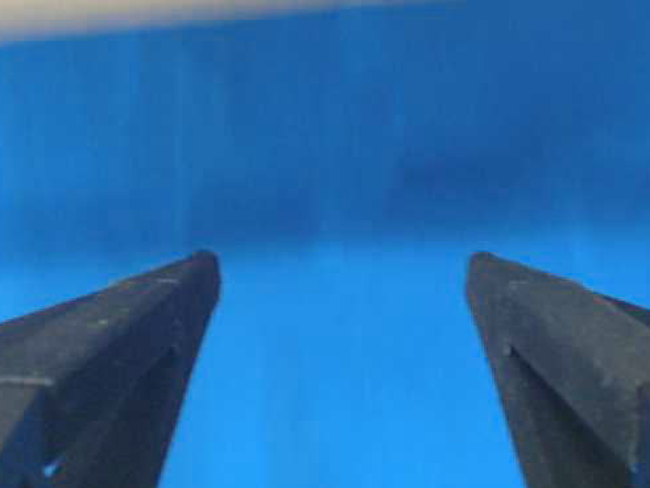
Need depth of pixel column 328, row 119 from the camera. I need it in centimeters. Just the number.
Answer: 19.1
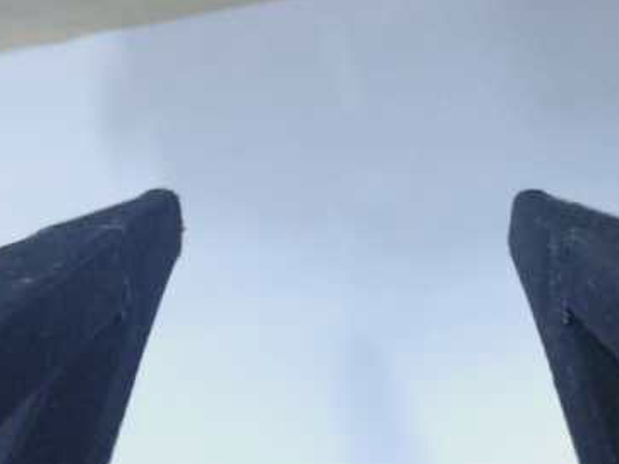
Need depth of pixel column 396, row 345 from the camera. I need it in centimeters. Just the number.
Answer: 25.2
